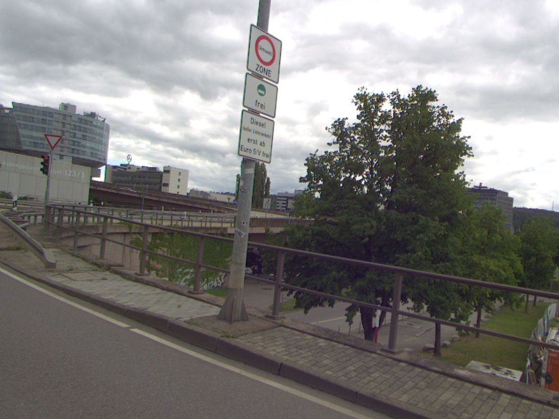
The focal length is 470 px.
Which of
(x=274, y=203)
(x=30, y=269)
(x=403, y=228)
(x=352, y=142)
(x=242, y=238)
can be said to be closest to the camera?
(x=30, y=269)

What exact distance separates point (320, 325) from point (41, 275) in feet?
93.5

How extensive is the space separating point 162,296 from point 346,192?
1348 cm

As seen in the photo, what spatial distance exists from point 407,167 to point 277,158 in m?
15.4

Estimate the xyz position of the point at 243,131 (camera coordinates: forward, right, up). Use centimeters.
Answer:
(633, -43, 98)

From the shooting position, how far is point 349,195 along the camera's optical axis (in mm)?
20316

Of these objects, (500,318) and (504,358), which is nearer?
(504,358)

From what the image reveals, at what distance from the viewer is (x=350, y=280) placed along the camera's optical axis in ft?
65.0

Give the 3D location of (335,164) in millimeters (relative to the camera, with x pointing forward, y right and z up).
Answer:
(19326, 2355, 1777)

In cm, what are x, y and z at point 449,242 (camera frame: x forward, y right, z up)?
(2028, 770, -141)

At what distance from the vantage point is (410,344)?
31444 mm

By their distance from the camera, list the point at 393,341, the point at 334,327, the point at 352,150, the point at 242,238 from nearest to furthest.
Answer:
the point at 352,150 < the point at 393,341 < the point at 334,327 < the point at 242,238

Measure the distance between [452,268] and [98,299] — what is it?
14.7m

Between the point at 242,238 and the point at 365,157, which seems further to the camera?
the point at 242,238

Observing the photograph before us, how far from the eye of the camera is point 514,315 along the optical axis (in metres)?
48.6

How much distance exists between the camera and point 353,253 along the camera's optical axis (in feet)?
67.4

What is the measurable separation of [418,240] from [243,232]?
3305 cm

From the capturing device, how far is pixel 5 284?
27.9 feet

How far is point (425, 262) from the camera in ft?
57.6

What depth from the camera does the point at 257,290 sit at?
50333 millimetres

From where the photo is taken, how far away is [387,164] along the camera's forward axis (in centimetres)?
1922

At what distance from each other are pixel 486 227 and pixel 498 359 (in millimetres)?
10120

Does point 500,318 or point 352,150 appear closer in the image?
point 352,150
